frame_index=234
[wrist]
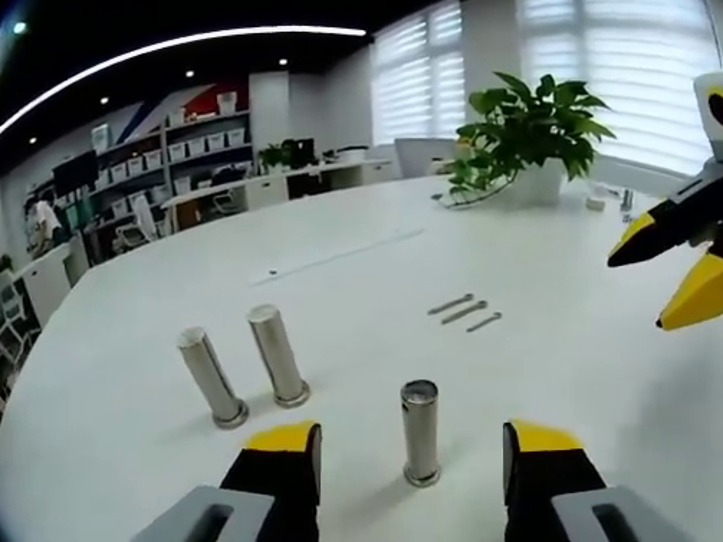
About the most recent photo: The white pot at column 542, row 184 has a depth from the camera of 25.8 inches.
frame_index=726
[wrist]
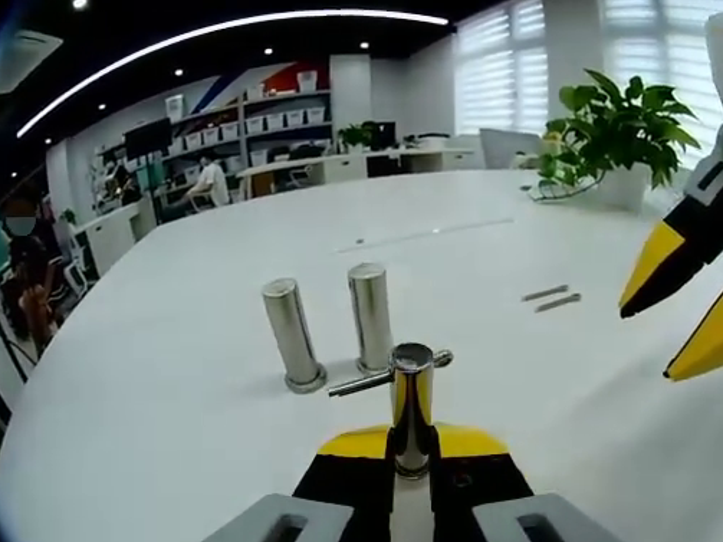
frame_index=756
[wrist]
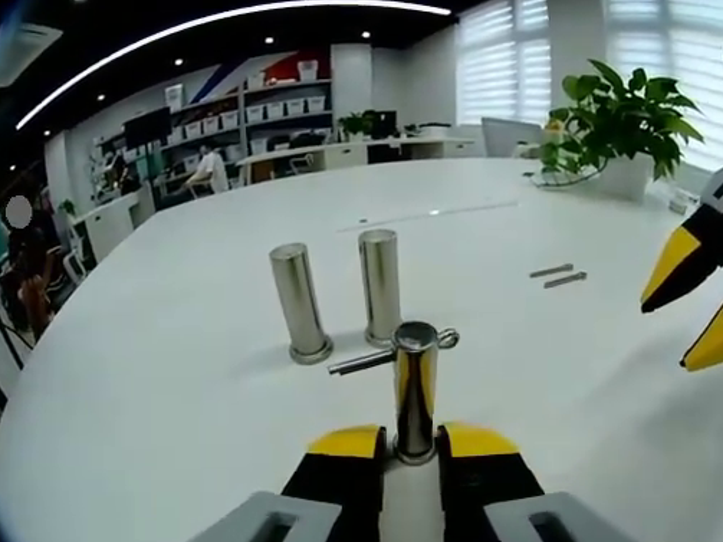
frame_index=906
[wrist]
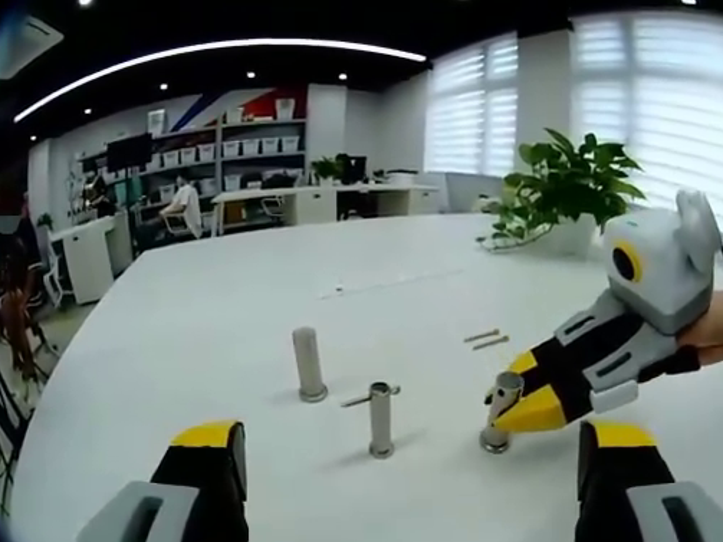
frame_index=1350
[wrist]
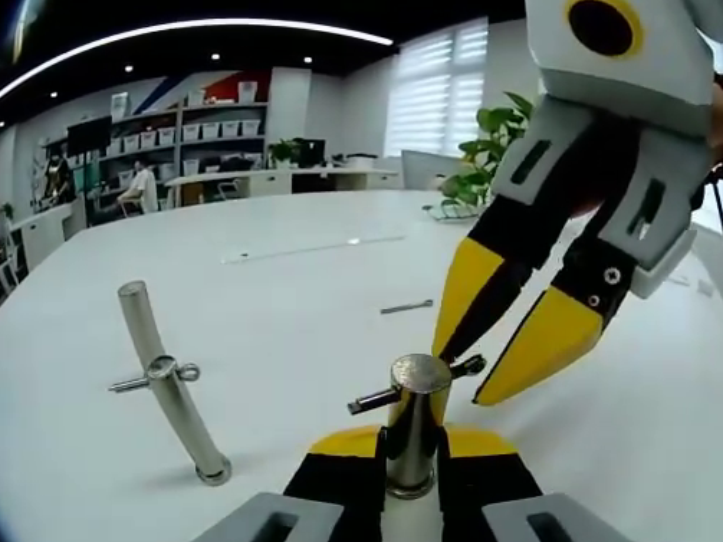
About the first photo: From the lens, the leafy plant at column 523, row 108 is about 24.8 inches away.
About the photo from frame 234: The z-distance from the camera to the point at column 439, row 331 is 9.4 inches.
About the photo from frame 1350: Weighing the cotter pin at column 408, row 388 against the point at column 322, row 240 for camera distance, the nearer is the cotter pin at column 408, row 388.
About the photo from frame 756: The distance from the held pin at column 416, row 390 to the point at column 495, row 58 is 166.1 inches.
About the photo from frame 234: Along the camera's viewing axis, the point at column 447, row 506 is 4.2 inches out.
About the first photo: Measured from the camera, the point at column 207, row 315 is 12.1 inches away.
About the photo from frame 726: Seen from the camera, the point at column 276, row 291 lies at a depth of 5.9 inches.
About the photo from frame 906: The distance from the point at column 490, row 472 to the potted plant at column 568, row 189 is 29.0 inches.
